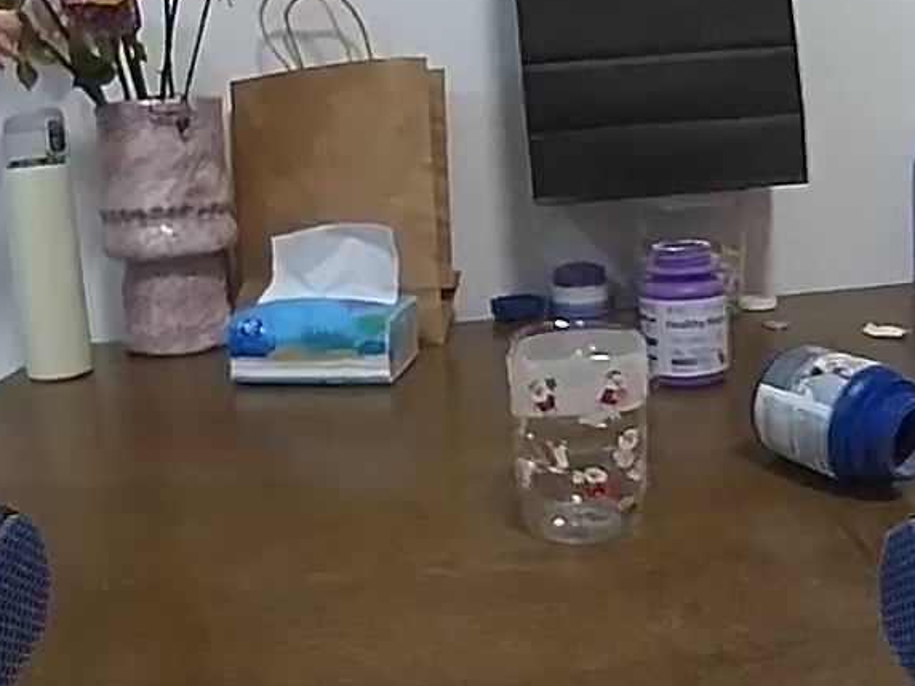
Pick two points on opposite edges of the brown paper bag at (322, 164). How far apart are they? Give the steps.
True size ~ 21.0 cm
Opposite edges: (232, 170), (447, 157)
Size in pixels = sqrt((447 - 232)**2 + (170 - 157)**2) = 215 px
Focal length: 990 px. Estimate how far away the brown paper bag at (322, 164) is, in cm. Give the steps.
Distance from the camera = focal length * true size / size in pixels = 990 * 21.0 / 215 = 96.7 cm
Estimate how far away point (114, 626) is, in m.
0.37
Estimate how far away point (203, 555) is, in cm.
44.1
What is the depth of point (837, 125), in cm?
99.0
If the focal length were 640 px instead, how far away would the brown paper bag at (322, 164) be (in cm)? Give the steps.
Distance from the camera = focal length * true size / size in pixels = 640 * 21.0 / 215 = 62.5 cm
